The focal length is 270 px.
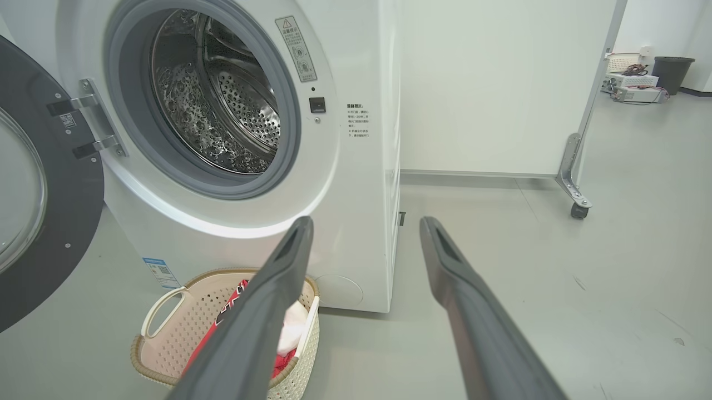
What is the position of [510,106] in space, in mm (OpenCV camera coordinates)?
(496, -366, 866)

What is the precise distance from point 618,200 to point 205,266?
4.327 ft

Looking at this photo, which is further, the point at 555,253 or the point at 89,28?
the point at 555,253

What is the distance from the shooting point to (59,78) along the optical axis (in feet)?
1.356

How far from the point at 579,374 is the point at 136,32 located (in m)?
0.932

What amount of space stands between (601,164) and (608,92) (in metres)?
1.721

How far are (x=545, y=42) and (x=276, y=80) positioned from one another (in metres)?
0.816

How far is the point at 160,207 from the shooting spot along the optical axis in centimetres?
53.6

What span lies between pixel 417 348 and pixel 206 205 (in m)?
0.512

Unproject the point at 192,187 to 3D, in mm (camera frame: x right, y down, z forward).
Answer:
(-308, -61, 505)

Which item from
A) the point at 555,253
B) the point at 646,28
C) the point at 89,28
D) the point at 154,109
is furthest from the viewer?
the point at 646,28

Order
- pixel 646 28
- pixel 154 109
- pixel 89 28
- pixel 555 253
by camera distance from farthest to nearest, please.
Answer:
pixel 646 28 → pixel 555 253 → pixel 154 109 → pixel 89 28

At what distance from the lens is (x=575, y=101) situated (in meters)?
0.820

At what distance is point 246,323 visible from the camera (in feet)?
0.215

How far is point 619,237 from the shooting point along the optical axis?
771 mm

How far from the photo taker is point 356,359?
545mm

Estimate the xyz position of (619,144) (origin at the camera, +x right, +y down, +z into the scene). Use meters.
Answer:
(1.365, -0.393, 1.350)

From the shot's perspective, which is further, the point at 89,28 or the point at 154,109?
the point at 154,109

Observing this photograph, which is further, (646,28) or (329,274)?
(646,28)

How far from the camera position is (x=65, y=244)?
419mm

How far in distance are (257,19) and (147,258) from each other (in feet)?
1.930

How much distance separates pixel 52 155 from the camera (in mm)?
393

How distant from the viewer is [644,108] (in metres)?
1.874
